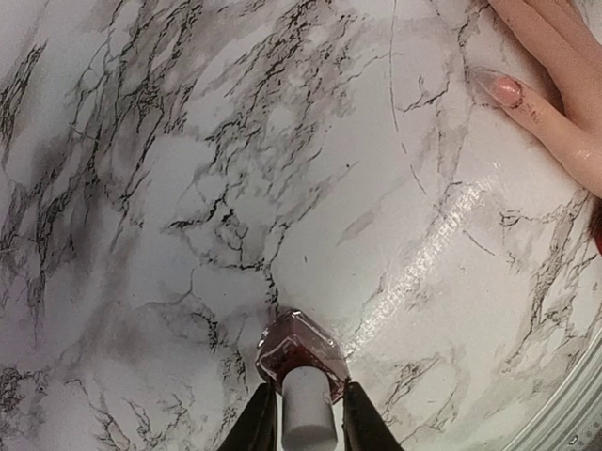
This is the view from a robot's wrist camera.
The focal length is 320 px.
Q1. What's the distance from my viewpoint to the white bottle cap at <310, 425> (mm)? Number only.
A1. 73

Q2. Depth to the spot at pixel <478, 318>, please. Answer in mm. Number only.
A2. 140

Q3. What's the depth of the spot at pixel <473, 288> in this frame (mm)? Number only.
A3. 138

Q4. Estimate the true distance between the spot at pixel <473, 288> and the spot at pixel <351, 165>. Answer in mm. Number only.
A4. 84

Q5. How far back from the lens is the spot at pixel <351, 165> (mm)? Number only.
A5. 128

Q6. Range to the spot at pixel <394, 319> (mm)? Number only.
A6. 138

